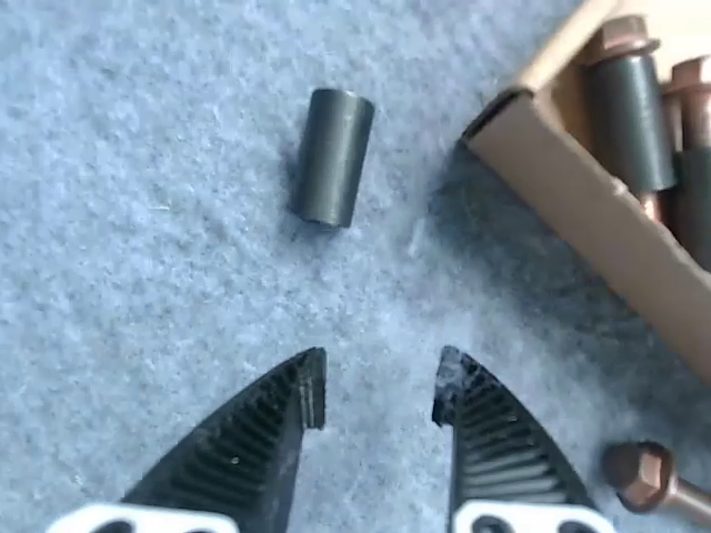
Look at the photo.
Give the depth of the point at (x=513, y=291) relative to the camera.
[1] 148mm [2] 297mm
Answer: 1
The point at (x=92, y=44) — depth?
[1] 71mm [2] 142mm [3] 36mm
Answer: 2
If I'm looking through this camera, how far away is the point at (x=389, y=181)?
[1] 294mm [2] 591mm [3] 146mm [4] 1189mm
Answer: 3
How much distance separates the camera from the point at (x=142, y=272)?
[1] 146mm [2] 76mm [3] 39mm [4] 20mm
Answer: 1
